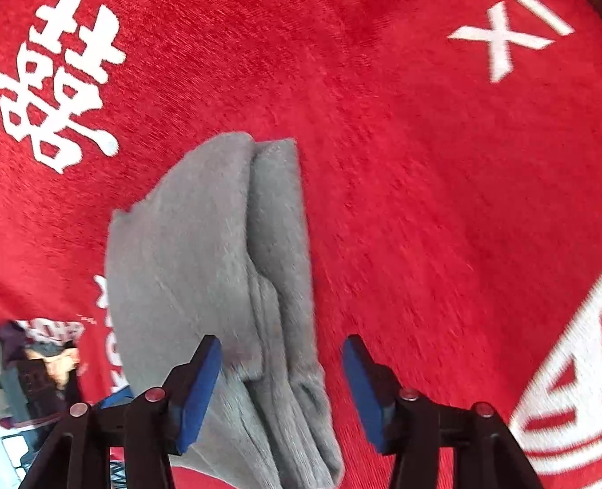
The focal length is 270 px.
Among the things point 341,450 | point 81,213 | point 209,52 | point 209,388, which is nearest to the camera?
point 209,388

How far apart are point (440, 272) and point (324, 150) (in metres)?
0.126

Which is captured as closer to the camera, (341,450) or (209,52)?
(341,450)

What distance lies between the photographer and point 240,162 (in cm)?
16.7

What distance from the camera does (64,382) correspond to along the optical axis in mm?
675

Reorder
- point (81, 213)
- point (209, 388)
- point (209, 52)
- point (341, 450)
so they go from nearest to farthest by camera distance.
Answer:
point (209, 388)
point (341, 450)
point (209, 52)
point (81, 213)

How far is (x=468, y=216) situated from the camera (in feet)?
0.531

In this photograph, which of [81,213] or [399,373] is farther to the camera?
[81,213]

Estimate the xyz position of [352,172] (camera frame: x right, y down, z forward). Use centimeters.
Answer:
(3.8, -5.4, 19.9)

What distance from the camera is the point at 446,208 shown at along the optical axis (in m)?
0.171

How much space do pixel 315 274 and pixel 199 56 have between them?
8.40 inches

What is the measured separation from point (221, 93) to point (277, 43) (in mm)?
72

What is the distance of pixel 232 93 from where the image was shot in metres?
0.226

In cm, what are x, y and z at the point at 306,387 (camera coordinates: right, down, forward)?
(0.4, 8.8, 15.4)

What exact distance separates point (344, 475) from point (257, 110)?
31.5 cm

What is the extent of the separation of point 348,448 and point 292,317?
10.6 cm

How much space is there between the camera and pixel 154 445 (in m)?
0.048

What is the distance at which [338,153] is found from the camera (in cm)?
20.5

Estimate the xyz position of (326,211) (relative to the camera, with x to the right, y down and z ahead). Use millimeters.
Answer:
(19, -24, 200)

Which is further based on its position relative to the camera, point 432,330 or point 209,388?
point 432,330

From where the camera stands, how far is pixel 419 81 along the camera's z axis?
170mm

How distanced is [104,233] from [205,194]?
0.284 meters

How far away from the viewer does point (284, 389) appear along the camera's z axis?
0.437 ft
